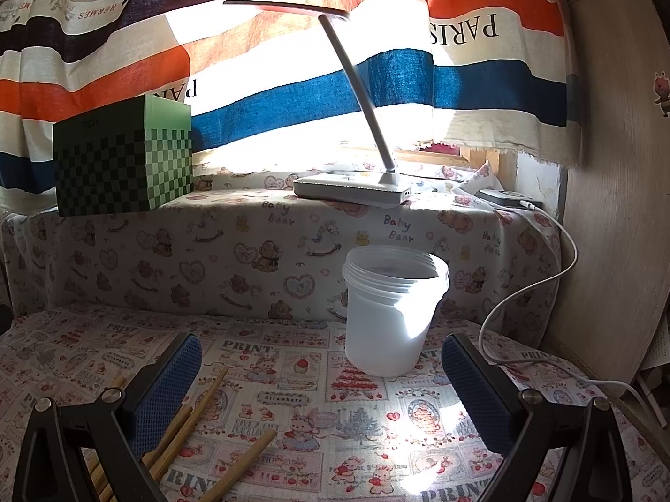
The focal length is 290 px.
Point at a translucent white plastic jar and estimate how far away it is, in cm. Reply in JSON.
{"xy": [393, 310], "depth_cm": 22.0}
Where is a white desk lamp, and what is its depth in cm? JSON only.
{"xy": [355, 188], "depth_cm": 29.5}
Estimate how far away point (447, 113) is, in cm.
33.3
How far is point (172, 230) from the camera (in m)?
0.305
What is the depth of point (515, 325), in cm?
35.5
